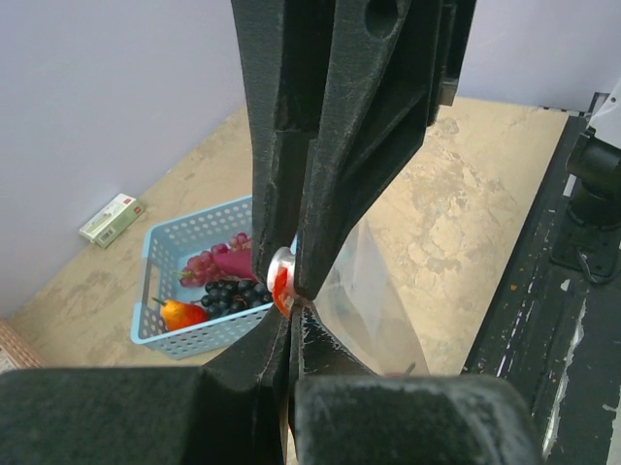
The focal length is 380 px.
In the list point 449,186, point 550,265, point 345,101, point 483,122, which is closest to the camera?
point 345,101

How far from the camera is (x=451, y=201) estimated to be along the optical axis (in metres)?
0.604

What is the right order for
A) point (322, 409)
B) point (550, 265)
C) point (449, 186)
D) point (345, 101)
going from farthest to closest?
1. point (449, 186)
2. point (550, 265)
3. point (345, 101)
4. point (322, 409)

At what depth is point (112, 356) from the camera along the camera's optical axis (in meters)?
0.566

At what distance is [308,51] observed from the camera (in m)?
0.102

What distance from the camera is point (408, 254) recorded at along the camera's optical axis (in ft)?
1.839

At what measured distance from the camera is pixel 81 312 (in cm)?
63.4

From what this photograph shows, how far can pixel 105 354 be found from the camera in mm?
571

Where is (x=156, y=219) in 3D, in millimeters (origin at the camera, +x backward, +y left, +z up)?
(-744, 314, 33)

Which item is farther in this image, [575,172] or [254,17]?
[575,172]

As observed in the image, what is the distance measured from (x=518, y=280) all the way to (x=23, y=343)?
0.752 metres

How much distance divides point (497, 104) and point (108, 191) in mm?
791

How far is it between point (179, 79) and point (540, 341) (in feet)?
2.656

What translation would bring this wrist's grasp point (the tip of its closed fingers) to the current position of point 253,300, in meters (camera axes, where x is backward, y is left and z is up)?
(-0.378, 0.078, -0.066)

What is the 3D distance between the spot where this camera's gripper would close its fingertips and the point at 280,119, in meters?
0.072

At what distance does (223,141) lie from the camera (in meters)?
0.863

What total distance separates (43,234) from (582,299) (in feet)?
2.817

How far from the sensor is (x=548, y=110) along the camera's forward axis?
69.2 centimetres

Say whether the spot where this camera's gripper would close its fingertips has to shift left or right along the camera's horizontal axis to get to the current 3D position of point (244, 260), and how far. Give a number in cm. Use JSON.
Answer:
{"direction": "left", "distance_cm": 9.6}

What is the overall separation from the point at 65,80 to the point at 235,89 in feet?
1.263

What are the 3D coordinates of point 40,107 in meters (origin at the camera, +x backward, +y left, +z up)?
(-0.621, 0.458, 0.215)

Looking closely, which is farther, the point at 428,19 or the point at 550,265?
the point at 550,265

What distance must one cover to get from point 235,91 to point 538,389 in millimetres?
866

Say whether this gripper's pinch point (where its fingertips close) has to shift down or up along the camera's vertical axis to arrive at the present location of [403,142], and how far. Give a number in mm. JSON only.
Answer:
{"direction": "up", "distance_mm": 59}

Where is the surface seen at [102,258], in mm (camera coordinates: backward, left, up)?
(-709, 403, -42)

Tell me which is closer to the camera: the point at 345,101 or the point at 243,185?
the point at 345,101

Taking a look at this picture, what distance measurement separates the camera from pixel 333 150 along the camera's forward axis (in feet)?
0.329
